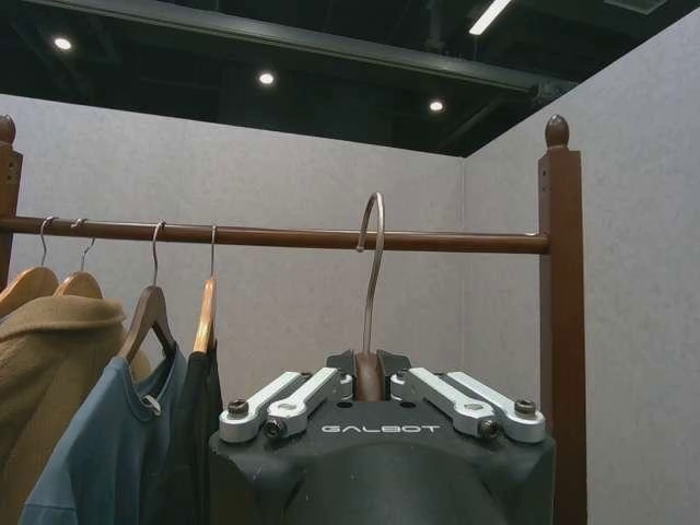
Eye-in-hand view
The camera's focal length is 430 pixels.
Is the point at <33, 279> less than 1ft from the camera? no
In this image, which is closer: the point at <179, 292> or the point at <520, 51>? point at <179, 292>
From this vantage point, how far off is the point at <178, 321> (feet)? 6.8
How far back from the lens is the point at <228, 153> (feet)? 7.2
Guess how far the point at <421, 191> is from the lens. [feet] 7.9
